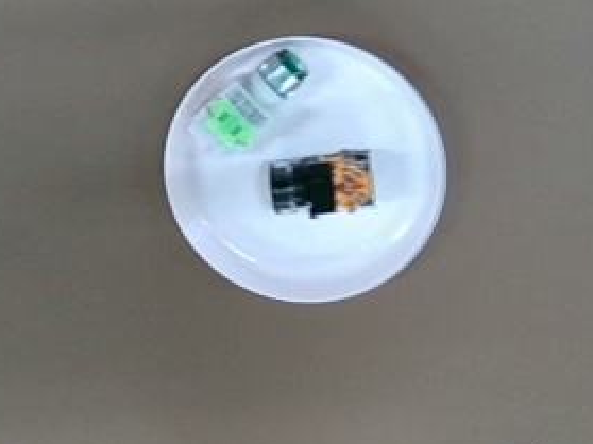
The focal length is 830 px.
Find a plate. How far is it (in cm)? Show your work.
Pixel: (356, 105)
Opposite edges: (164, 169), (445, 169)
Size in the image = 445 − 164 = 281 px
Actual size ≈ 18.6 cm
Distance = focal length × actual size ÷ size in the image = 830 × 18.6 ÷ 281 = 54.9 cm
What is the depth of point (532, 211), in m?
0.556
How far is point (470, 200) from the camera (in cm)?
55.7
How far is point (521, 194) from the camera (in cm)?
55.3
